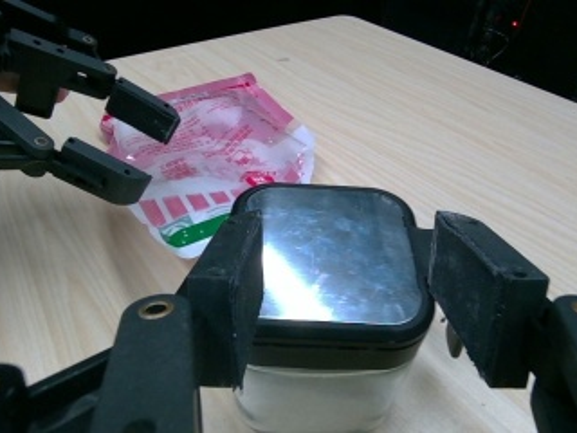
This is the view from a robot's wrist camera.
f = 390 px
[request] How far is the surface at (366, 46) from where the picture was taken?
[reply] approximately 54.8 cm
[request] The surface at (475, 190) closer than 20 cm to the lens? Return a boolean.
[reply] false
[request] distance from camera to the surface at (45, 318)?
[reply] approximately 22.1 cm
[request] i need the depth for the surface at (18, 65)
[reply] approximately 21.2 cm
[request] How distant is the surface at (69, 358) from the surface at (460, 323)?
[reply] approximately 19.7 cm
